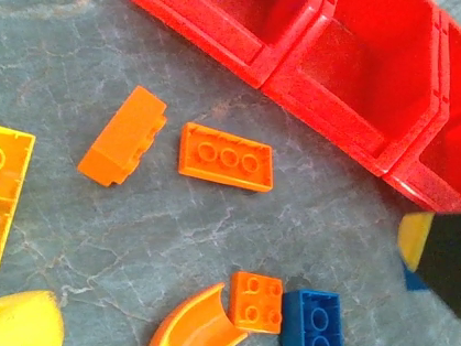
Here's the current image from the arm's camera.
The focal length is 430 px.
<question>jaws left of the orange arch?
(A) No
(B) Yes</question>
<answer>A</answer>
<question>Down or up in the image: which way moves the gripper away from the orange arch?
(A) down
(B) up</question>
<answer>B</answer>
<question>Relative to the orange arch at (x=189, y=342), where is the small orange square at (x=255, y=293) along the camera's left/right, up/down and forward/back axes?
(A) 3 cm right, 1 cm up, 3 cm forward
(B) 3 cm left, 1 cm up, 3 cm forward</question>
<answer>A</answer>
